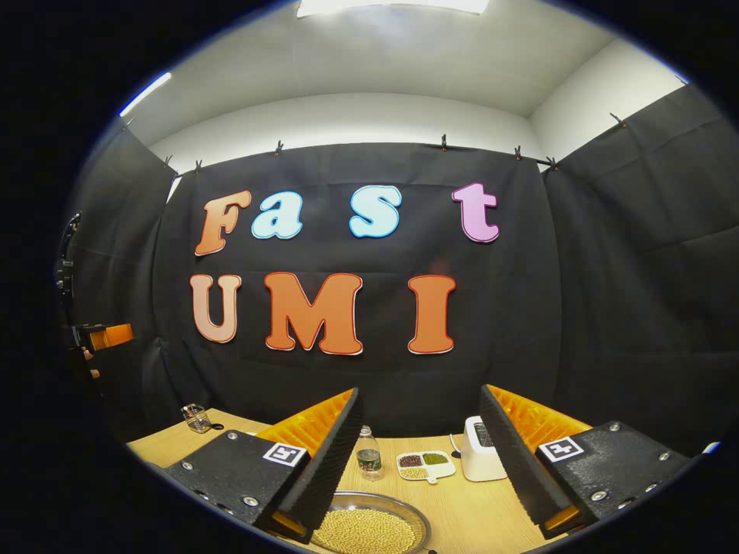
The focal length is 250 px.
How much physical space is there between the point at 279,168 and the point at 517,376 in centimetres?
133.1

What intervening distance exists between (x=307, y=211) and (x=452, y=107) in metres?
1.195

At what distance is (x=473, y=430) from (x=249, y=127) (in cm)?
171.7

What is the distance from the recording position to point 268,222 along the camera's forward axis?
0.851m

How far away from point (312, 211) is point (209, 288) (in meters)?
0.534

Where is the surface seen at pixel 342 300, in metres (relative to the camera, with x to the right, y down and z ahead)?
(-0.089, 0.087, 0.807)

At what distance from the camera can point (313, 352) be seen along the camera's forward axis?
0.785 meters

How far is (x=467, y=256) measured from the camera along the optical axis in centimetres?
81.9

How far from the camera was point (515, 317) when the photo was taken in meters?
0.758

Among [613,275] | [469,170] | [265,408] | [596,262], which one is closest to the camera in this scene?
[613,275]

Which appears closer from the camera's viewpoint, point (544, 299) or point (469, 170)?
point (544, 299)

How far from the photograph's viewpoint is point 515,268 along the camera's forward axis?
2.618 ft

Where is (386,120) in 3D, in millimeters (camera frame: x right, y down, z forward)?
(38, -944, 1058)

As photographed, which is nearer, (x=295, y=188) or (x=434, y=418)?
(x=434, y=418)

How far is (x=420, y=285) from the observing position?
809mm

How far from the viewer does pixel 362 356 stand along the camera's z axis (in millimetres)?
779

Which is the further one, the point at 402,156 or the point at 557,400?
the point at 402,156

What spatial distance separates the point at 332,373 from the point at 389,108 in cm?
149.1

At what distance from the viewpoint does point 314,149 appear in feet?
3.046

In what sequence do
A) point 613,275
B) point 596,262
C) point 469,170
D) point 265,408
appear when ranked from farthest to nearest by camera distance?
1. point 469,170
2. point 265,408
3. point 596,262
4. point 613,275

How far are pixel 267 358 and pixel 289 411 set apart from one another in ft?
0.781

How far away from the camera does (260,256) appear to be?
0.831m

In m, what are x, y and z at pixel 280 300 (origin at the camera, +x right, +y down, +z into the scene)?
(-0.307, 0.087, 0.800)
